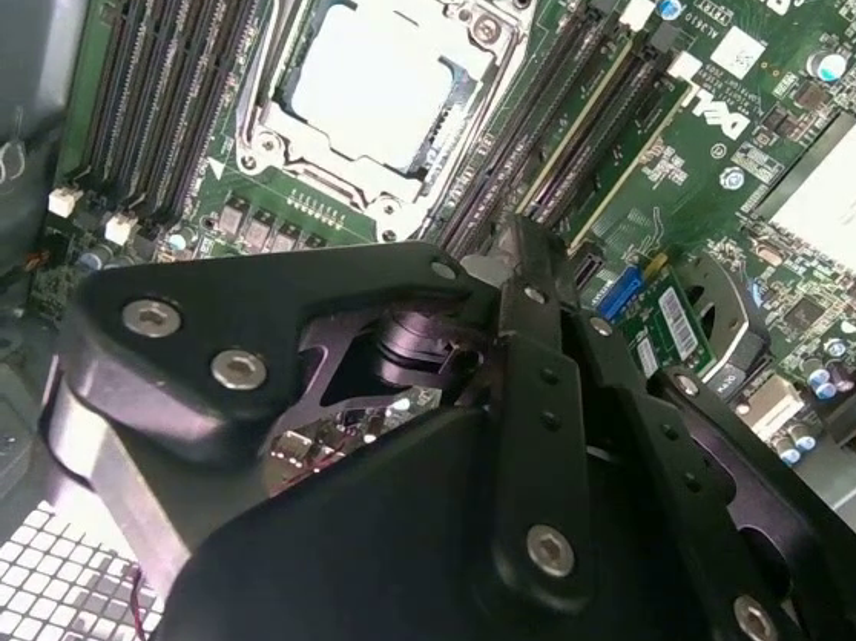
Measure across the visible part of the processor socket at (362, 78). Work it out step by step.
Actual span ≈ 7.5 cm
Edges: (264, 43), (483, 122)
Span in the image = √((483 − 264)² + (122 − 43)²) = 233 px
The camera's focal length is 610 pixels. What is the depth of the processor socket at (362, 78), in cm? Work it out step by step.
Depth = focal length × actual span ÷ span in the image = 610 × 7.5 ÷ 233 = 19.6 cm
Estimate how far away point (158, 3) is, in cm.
18.9
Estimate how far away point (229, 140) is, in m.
0.213
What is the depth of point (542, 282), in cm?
13.9
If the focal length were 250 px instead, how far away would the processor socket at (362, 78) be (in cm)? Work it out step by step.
Depth = focal length × actual span ÷ span in the image = 250 × 7.5 ÷ 233 = 8.0 cm
